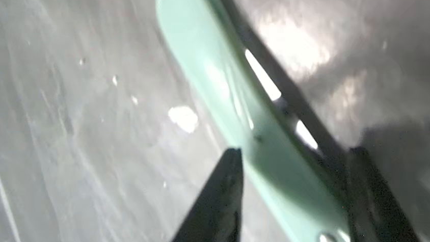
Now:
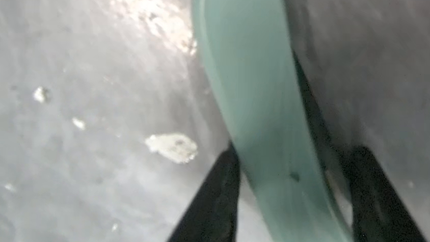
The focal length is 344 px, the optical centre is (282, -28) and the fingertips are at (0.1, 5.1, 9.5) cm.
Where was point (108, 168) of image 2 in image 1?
[153, 135]
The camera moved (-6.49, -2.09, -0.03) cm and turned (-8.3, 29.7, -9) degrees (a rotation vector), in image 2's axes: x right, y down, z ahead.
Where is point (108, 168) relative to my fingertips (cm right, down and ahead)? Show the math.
Match in image 1: (153, 135)
Lens distortion: small
Without the rotation = (153, 135) rotated by (8.3, -29.7, 9) degrees = (-145, 89)
Disparity in x = -145 - 108 = -253 px
Pixels from centre = -145 - 282 = -427 px
Depth = (focal length · move right - pixels from centre · move ahead) / disparity = (344 · (-6.49) - (-427) · (-0.03)) / (-253) = (-2232.56 - 12.81) / (-253) = -2245.37 / (-253) = 8.9 cm
Right of the camera ≈ -4.5 cm
Down from the camera ≈ 4.7 cm
Offset = (right, down, depth) - fingertips = (-4.5, 4.7, 8.9) - (0.1, 5.1, 9.5) = (-4.6, -0.4, -0.6) cm
Would the fingertips close on that exact spot? maybe
